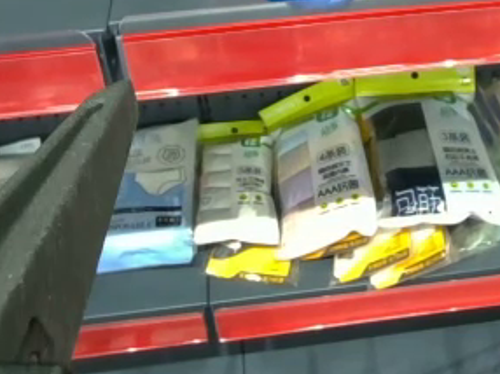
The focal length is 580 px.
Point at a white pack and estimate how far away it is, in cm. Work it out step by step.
Position in the image: (236, 217)
Endpoints: (200, 184), (270, 184)
Apparent size = 270 - 200 = 70 px
True size ≈ 8.6 cm
Depth = focal length * true size / apparent size = 580 * 8.6 / 70 = 71.3 cm
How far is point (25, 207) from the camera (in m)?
0.091
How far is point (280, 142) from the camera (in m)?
0.754
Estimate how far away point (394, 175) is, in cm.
66.3
